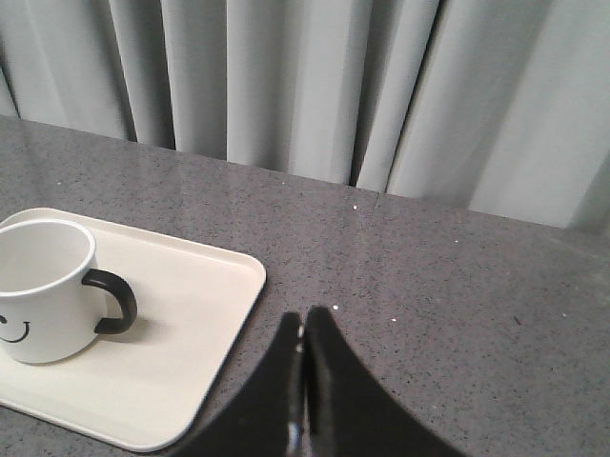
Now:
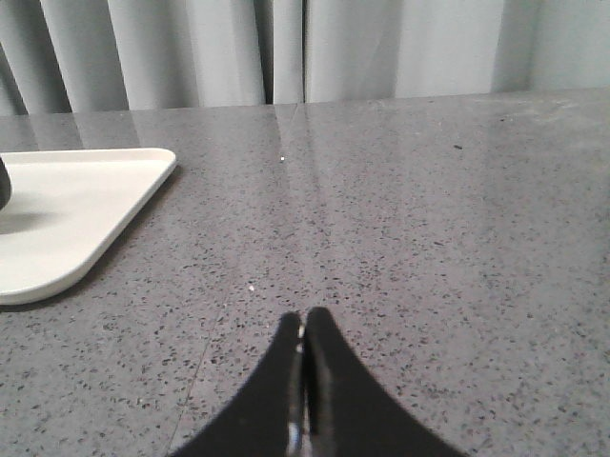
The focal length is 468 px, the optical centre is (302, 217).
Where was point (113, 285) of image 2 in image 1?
hidden
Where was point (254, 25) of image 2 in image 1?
[355, 117]
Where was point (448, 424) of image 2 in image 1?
out of view
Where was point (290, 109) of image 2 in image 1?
[370, 203]
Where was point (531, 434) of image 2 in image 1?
out of view
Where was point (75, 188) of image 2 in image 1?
[178, 288]
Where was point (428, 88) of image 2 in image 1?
[508, 203]
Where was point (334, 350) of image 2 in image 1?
on the gripper
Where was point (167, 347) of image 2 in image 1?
out of view
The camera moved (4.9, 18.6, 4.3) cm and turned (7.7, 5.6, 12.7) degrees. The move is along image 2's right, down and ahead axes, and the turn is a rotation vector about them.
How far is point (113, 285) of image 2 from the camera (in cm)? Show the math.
In image 1: hidden, so can't triangulate
Depth ≈ 27.1 cm
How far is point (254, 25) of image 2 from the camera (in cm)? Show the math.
In image 1: (355, 117)
Lens distortion: small
Corrected for the turn = (355, 117) rotated by (-7.7, -5.6, -12.7) degrees = (293, 177)
Shift in y = 177 − 25 = 152 px
Pixels from centre = 177 − 217 = -40 px
Depth = (focal length × move down − pixels from centre × move ahead) ÷ shift = (468 × 18.6 − (-40) × 4.3) ÷ 152 = (8704.8 − (-172)) ÷ 152 = 8876.8 ÷ 152 = 58.4 cm
